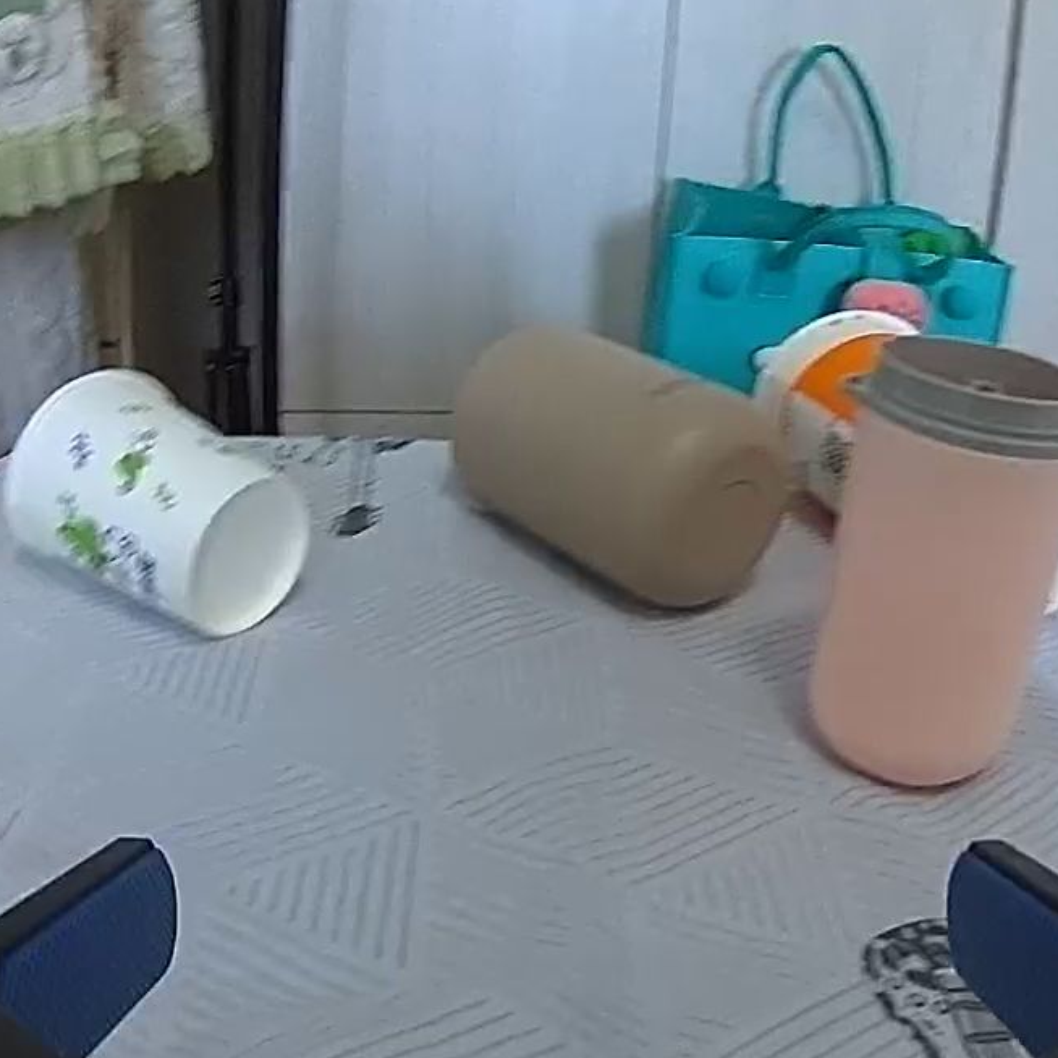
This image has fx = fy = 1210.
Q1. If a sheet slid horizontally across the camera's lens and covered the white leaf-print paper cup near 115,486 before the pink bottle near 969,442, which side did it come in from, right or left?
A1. Left.

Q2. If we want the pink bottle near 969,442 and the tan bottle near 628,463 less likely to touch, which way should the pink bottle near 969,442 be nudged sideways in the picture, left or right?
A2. Right.

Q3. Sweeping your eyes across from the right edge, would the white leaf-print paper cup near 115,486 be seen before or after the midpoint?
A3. After.

